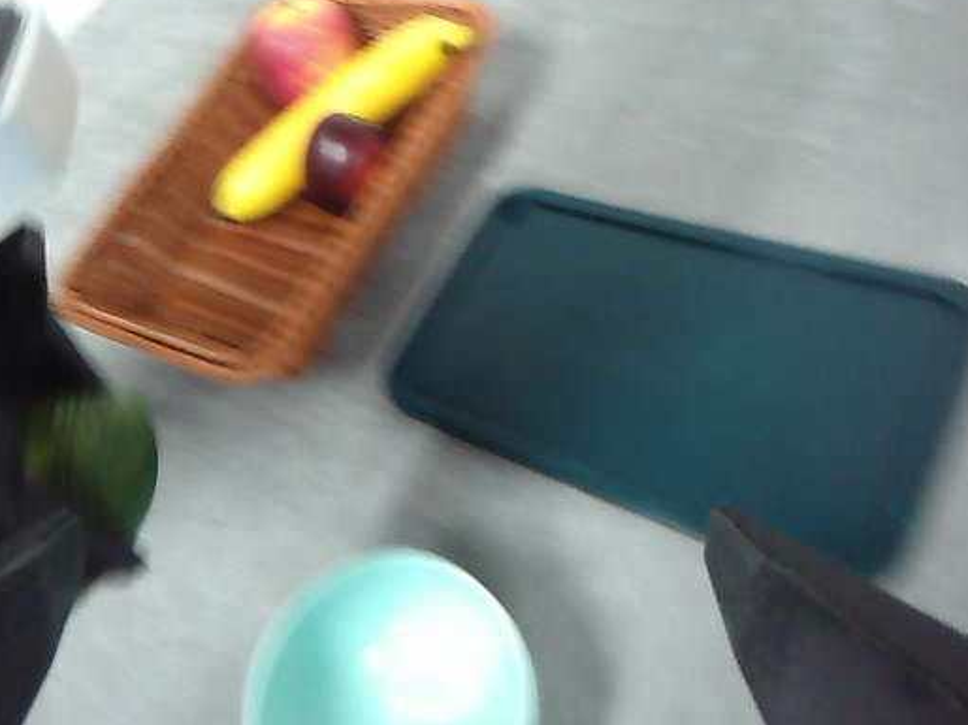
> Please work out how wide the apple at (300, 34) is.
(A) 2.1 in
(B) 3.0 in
(B)
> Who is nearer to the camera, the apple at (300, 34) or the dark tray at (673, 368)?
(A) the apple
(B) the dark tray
(B)
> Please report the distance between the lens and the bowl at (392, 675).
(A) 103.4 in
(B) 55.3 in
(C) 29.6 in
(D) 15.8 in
(D)
